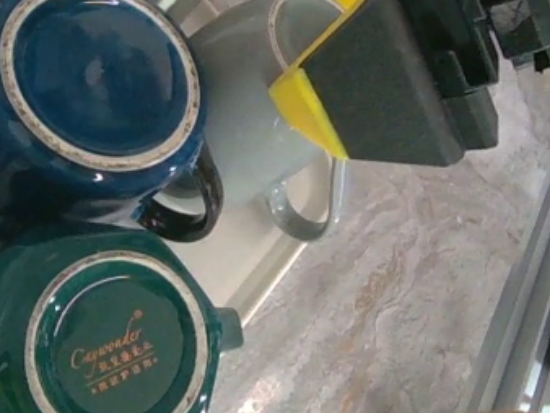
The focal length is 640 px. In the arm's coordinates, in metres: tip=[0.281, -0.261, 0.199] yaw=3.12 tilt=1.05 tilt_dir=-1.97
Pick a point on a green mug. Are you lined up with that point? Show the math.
Green mug: pixel (80, 366)
Going straight down, the gripper lands at: (103, 406)
Offset right in the picture ≈ -0.006 m
Offset up in the picture ≈ 0.008 m
Picture right, in the arm's axes = (cos(yaw), sin(yaw)) = (cos(3.12), sin(3.12)) = (-1.000, 0.022)
Picture up, in the arm's axes = (-sin(yaw), cos(yaw)) = (-0.022, -1.000)
Move = offset right * picture right + offset up * picture up = -0.006 * (-1.000, 0.022) + 0.008 * (-0.022, -1.000) = (0.006, -0.008) m
New position = tip + move = (0.281, -0.261) + (0.006, -0.008) = (0.287, -0.269) m
Length of the move = sqrt(0.006^2 + (-0.008)^2) = 0.010 m
Lined up (within 0.02 m)? 0.010 < 0.02, so yes
